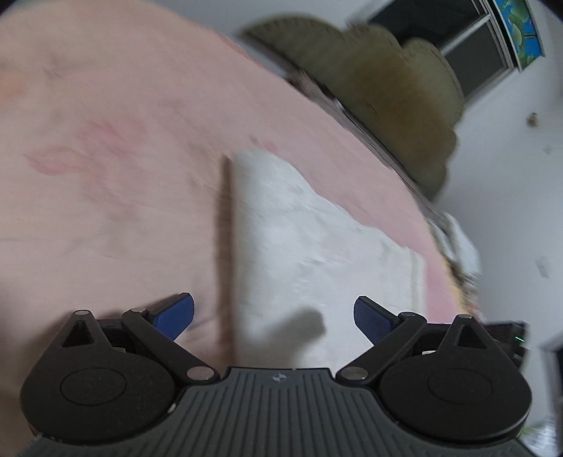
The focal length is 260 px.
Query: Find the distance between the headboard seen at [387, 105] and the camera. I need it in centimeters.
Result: about 141.9 cm
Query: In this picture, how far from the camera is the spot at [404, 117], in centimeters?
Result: about 148.7 cm
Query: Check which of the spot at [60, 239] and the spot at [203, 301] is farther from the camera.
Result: the spot at [203, 301]
